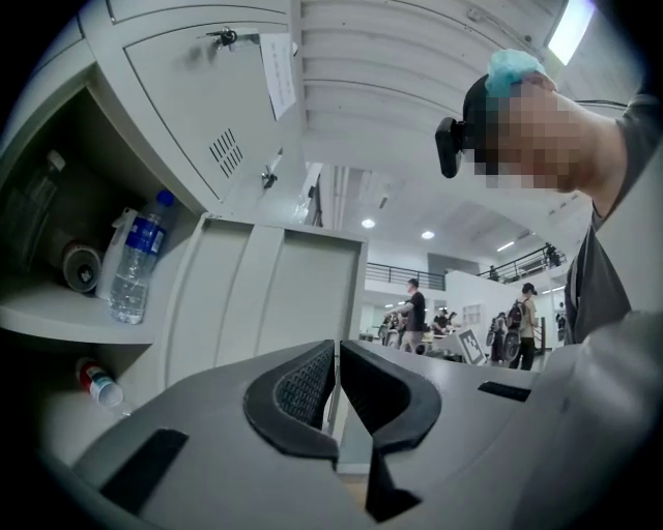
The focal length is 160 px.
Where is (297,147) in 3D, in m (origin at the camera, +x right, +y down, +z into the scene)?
(-0.139, -0.421, 0.472)

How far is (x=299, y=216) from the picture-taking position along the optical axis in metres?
0.97

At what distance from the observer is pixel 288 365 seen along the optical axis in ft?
0.23

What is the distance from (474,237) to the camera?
16.480ft

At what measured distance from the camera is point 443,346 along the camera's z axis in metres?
0.19

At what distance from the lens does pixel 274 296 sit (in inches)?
7.14

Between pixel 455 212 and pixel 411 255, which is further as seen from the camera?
pixel 411 255

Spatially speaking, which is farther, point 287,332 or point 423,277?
point 423,277

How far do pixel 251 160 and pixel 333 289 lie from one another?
1.024 ft

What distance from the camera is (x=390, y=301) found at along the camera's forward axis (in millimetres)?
6460

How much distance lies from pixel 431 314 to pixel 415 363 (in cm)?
741.1

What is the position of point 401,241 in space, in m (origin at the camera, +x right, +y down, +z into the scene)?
(2.714, -1.014, 6.307)

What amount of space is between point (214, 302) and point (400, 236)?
6.60 metres

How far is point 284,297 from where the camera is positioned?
182 mm

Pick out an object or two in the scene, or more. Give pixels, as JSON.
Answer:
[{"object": "water bottle", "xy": [139, 259]}]

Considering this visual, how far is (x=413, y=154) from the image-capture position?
127.3 centimetres

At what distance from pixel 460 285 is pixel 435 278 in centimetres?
111.6

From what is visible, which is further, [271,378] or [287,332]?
[287,332]
